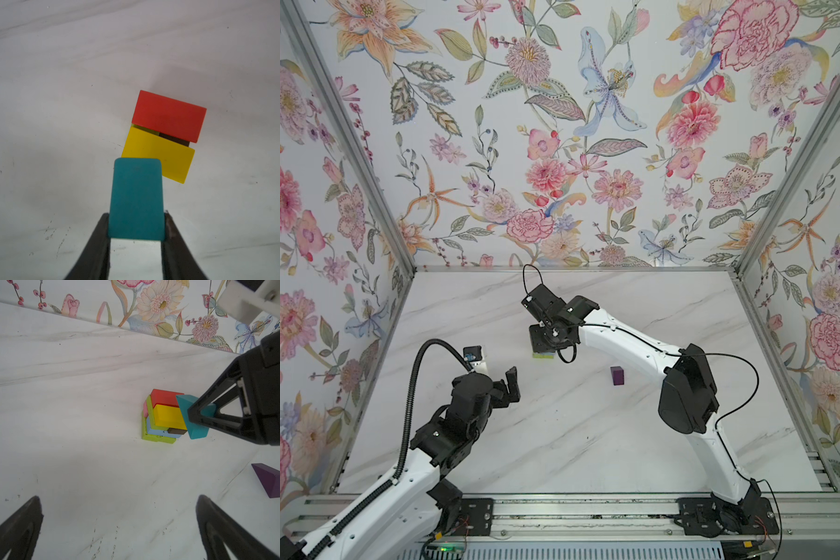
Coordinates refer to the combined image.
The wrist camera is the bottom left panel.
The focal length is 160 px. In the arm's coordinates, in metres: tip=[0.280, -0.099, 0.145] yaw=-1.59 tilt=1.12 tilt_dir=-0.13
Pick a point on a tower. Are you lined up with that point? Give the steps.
Tower: at (162, 417)
Where the gripper would land if it went straight down: (95, 526)
Gap right in the image ≈ 0.088 m
Gap up in the image ≈ 0.128 m
Image right, in the arm's axes = (cos(yaw), sin(yaw)) = (cos(-1.59), sin(-1.59)) = (-0.019, -1.000)
Image up, in the arm's axes = (-sin(yaw), cos(yaw)) = (1.000, -0.019)
Move = gap right · image right + gap up · image up = 0.088 · (-0.019, -1.000) + 0.128 · (1.000, -0.019) = (0.126, -0.090) m
Goal = tip + move = (0.280, -0.099) + (0.126, -0.090) = (0.406, -0.189) m
Distance to move = √(0.126² + (-0.090)²) = 0.155 m
Lined up (within 0.02 m)? 0.155 ≥ 0.02, so no
